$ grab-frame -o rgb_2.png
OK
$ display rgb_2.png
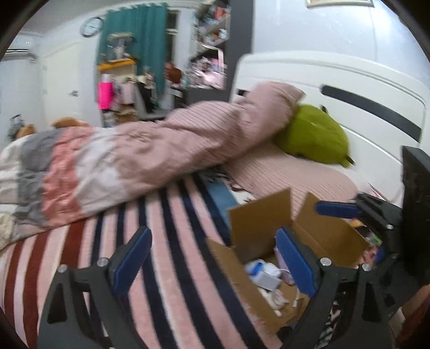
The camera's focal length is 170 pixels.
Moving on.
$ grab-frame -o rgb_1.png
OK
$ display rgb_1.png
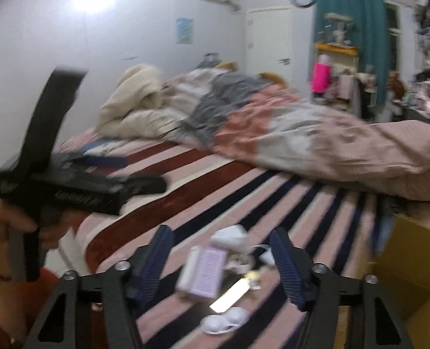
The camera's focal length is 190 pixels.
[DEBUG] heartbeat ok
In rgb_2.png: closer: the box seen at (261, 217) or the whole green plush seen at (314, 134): the box
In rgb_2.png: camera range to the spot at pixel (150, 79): 198.5 cm
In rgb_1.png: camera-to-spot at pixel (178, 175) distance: 51.1 cm
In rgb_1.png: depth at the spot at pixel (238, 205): 41.4 cm
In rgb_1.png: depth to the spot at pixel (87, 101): 165.2 cm
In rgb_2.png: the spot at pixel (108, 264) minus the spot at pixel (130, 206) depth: -38.6 cm
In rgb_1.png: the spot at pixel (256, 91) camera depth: 68.2 cm
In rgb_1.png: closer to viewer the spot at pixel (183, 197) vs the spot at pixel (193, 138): the spot at pixel (183, 197)
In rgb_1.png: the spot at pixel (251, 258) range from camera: 28.8 cm
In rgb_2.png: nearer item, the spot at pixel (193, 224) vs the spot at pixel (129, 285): the spot at pixel (129, 285)
